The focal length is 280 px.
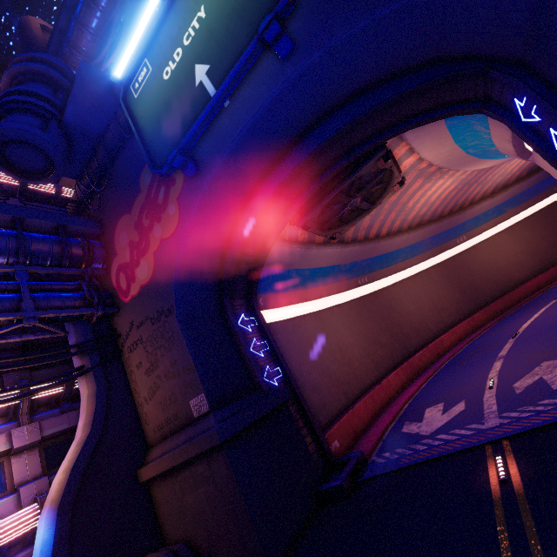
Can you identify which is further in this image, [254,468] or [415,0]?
[254,468]

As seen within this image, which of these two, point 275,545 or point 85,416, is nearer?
point 275,545

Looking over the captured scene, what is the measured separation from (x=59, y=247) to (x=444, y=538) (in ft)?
54.4

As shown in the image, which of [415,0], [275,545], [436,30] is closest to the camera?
[415,0]

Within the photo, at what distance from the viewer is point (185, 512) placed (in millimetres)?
9898

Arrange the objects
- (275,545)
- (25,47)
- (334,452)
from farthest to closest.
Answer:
1. (25,47)
2. (334,452)
3. (275,545)

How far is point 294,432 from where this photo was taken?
11.6 m

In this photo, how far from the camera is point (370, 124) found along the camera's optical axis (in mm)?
10945

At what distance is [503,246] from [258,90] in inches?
1438

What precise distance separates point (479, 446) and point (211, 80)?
14.6 metres

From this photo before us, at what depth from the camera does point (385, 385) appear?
19250mm

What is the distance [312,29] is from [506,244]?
36.5 metres

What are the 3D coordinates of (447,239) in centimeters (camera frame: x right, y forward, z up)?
(1951, 3209, 446)

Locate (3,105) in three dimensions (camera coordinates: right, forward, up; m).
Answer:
(-11.88, 12.01, 7.45)

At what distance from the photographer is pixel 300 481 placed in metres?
10.3

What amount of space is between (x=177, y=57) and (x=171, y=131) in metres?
2.82

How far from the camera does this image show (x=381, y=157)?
12.9 metres

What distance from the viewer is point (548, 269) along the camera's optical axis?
31.7 m

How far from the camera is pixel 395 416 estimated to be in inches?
604

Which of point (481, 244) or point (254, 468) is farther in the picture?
point (481, 244)

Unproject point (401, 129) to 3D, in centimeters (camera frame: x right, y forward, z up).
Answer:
(493, 1115, 597)

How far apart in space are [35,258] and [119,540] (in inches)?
446

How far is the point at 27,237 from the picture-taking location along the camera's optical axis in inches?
467
